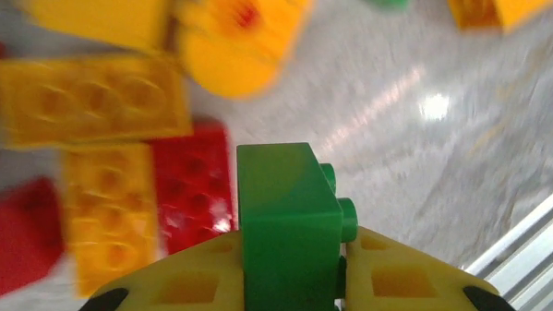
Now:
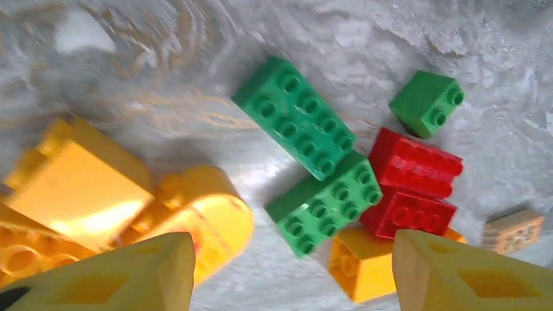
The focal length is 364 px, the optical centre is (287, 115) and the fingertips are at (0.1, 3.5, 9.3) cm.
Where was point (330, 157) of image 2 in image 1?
out of view
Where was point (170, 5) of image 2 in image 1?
out of view
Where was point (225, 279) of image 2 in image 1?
[336, 82]
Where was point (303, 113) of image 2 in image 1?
out of view
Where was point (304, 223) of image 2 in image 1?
out of view
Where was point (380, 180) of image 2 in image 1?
out of view
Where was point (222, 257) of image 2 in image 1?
[289, 13]
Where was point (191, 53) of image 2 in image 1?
out of view
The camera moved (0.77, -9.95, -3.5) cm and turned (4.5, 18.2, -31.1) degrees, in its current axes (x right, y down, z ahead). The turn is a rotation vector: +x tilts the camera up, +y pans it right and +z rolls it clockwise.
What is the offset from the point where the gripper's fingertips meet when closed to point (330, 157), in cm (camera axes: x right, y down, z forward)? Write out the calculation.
Match in image 1: out of view, so can't triangulate
Depth ≈ 19.5 cm
Right of the camera = (x − centre x) × depth ÷ focal length = (330 − 287) × 19.5 ÷ 364 = 2.3 cm
Down from the camera = (y − centre y) × depth ÷ focal length = (157 − 115) × 19.5 ÷ 364 = 2.2 cm
From the fingertips = (right, down, depth) − fingertips = (2.3, 2.2, 19.5) − (0.1, 3.5, 9.3) = (2.2, -1.3, 10.2) cm
Between the fingers? no
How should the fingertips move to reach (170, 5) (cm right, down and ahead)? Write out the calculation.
Match in image 1: out of view, so can't triangulate
Depth ≈ 15.9 cm
Right of the camera = (x − centre x) × depth ÷ focal length = (170 − 287) × 15.9 ÷ 364 = -5.1 cm
Down from the camera = (y − centre y) × depth ÷ focal length = (5 − 115) × 15.9 ÷ 364 = -4.8 cm
From the fingertips = (right, down, depth) − fingertips = (-5.1, -4.8, 15.9) − (0.1, 3.5, 9.3) = (-5.2, -8.3, 6.6) cm
Between the fingers? no
